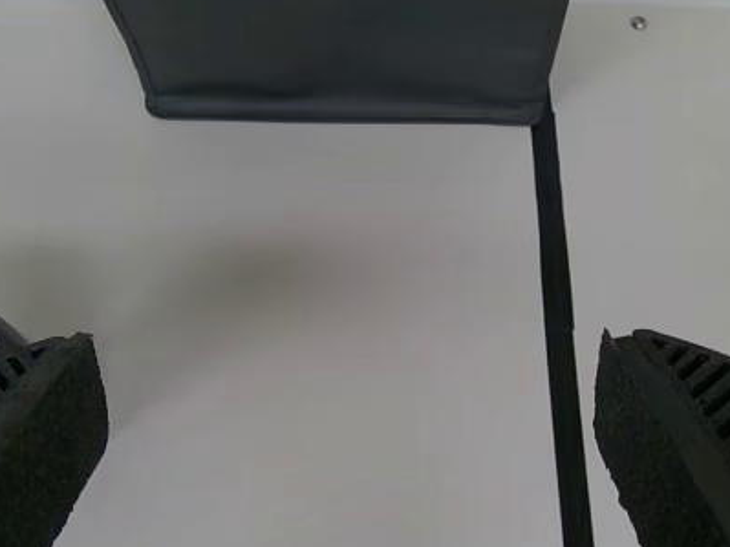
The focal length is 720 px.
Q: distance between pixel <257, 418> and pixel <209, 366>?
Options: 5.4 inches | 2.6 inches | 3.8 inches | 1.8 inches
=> 1.8 inches
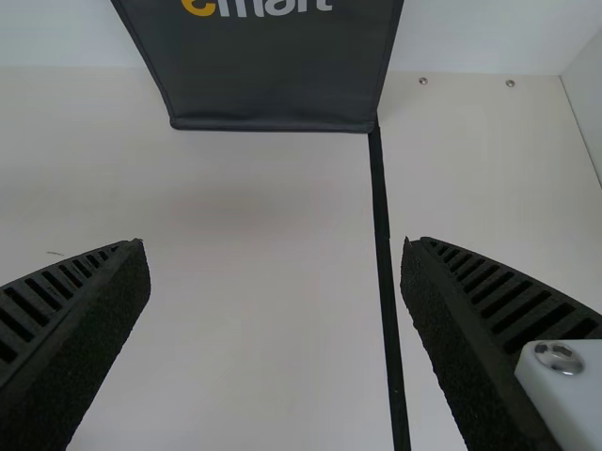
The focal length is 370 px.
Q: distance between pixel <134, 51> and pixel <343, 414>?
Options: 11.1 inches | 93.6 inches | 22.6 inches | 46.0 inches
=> 22.6 inches
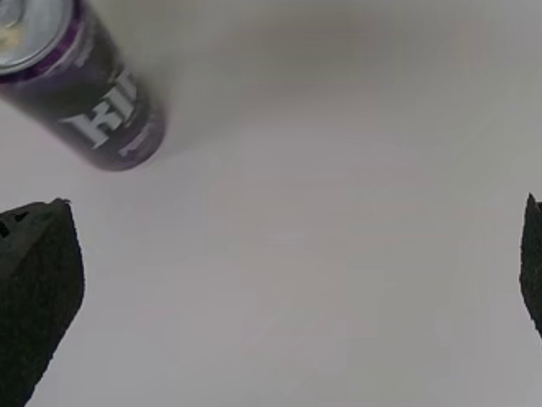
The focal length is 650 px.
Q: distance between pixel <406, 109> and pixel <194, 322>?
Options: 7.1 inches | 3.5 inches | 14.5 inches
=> 7.1 inches
